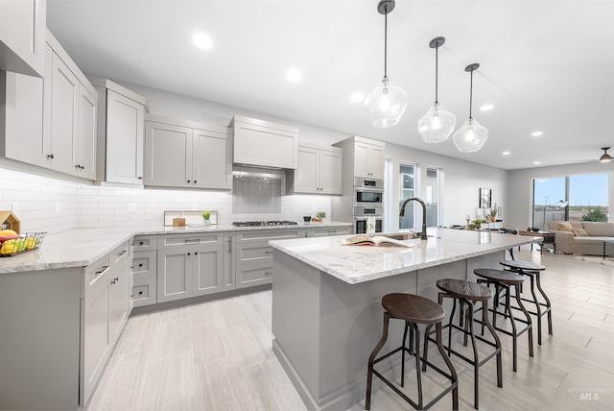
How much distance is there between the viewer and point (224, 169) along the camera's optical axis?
3.21 metres

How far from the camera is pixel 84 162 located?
211 cm

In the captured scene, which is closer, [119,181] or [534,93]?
[119,181]

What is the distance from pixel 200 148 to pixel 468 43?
3.14 metres

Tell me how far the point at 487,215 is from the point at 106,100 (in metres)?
10.1

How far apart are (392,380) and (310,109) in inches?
138

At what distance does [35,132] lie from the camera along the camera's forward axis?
1493 mm

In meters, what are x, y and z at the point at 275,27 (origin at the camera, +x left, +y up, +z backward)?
(0.27, 1.55, -1.99)

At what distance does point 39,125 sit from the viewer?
5.02 ft

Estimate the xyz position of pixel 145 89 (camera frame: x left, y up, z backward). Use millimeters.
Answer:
(2146, 1534, -3035)

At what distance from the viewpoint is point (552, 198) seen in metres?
8.23

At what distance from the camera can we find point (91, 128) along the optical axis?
7.32ft

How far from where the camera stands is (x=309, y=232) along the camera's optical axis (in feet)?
11.6

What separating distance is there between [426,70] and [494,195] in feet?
27.1

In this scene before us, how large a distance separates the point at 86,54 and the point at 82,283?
8.14ft

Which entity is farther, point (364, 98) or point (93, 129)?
point (364, 98)

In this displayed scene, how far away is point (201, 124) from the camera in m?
3.05

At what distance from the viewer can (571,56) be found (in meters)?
2.25

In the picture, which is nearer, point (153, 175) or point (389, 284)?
point (389, 284)

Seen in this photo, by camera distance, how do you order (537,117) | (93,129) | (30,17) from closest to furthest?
(30,17) < (93,129) < (537,117)

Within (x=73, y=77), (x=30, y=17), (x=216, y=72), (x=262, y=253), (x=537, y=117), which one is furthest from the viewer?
(x=537, y=117)

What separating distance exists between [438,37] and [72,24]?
10.5 ft

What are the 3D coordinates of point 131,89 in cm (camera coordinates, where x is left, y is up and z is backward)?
(227, 150, -297)
